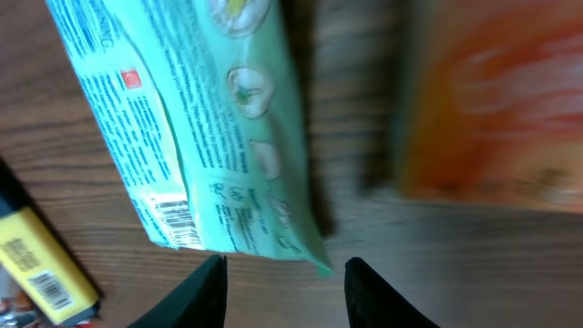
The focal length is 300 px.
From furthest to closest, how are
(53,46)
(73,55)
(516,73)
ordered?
1. (53,46)
2. (73,55)
3. (516,73)

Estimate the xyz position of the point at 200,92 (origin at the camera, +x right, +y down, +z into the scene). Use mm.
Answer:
(-24, -19, 80)

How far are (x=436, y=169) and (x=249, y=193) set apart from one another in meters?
0.055

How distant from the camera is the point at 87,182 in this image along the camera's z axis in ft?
0.484

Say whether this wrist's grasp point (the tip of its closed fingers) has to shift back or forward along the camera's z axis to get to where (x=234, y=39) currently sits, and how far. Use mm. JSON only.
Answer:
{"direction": "back", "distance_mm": 25}

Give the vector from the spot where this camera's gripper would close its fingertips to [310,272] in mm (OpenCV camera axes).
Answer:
(10, 16, 43)

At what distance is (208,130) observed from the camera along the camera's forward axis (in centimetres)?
8.7

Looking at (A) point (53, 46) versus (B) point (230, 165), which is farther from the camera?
(A) point (53, 46)

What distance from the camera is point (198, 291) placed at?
6.9 cm

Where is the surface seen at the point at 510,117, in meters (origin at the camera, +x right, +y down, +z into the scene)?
(0.046, -0.009, 0.061)

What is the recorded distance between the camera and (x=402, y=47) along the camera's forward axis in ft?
0.278

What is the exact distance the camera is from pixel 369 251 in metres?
0.122

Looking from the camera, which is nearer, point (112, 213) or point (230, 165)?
point (230, 165)

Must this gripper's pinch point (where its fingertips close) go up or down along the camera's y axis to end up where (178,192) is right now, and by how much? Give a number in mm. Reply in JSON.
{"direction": "up", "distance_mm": 24}

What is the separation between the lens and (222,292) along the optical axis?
0.090 meters

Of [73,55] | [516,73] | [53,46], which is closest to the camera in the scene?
[516,73]

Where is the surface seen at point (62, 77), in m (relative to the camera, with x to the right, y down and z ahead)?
(-0.094, -0.035, 0.121)

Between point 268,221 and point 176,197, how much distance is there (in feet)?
0.115

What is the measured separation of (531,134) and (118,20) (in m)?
0.102

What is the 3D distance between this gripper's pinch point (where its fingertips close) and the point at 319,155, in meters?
0.041

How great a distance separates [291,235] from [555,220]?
8.8cm

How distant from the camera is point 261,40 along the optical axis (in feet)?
0.232

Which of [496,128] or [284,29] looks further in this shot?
[284,29]

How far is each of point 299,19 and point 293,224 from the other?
65mm

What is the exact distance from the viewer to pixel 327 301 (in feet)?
0.471

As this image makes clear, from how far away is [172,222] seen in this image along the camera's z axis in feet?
0.375

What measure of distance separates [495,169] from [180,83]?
82 mm
